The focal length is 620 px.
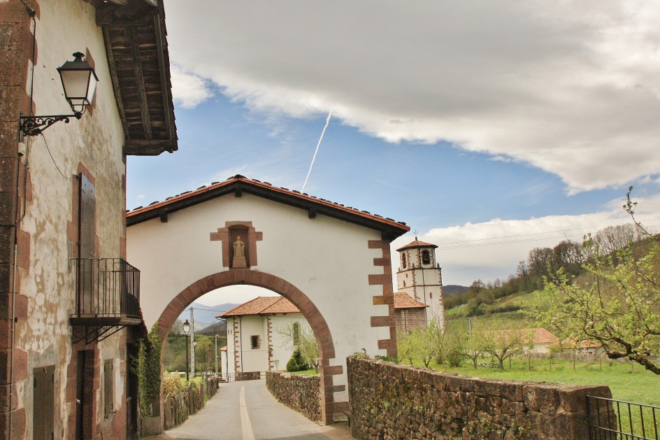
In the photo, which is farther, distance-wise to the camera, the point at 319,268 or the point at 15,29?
the point at 319,268

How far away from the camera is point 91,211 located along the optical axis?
8856 millimetres

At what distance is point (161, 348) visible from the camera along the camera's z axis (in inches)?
527

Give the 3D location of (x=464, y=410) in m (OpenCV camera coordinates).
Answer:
(1.50, 2.11, 6.92)

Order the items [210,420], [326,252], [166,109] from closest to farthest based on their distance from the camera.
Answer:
[166,109], [326,252], [210,420]

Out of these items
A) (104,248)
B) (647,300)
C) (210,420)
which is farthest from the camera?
(210,420)

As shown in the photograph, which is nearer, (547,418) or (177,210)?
(547,418)

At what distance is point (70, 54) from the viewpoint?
25.3 feet

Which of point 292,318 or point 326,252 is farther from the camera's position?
point 292,318

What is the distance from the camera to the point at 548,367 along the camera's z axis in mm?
31354

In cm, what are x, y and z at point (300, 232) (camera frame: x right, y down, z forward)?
(-67, 29, 1420)

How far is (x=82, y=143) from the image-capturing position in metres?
8.44

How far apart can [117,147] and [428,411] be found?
7.49 metres

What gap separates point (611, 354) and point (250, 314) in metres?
42.7

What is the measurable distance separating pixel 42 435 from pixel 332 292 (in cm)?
827

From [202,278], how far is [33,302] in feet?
25.6

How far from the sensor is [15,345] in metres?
5.43

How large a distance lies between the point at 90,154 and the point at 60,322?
2.84m

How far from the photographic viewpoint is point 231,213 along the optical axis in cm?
1412

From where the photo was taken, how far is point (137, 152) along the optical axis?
42.2 ft

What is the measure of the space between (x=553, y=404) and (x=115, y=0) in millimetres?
7121

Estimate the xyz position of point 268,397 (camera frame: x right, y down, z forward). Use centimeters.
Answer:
(-274, 795, 2773)

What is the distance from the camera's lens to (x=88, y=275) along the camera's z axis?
844 centimetres
